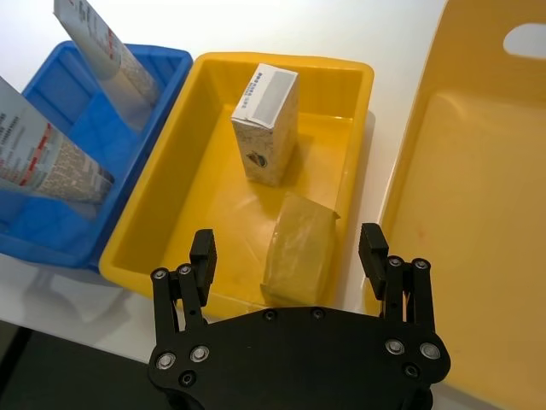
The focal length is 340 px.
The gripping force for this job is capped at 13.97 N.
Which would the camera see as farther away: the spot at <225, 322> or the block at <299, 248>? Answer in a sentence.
The block at <299, 248> is deeper.
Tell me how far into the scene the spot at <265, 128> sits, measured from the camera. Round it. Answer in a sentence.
The spot at <265, 128> sits about 26 centimeters away.
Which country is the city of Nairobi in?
Kenya
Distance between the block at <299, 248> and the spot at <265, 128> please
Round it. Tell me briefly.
Looks like 10 centimeters.
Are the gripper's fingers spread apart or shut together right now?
The gripper is open.
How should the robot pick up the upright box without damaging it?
Grip its sides gently, without crushing it.
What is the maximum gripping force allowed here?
13.97 N
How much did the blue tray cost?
I can't tell from the photo.
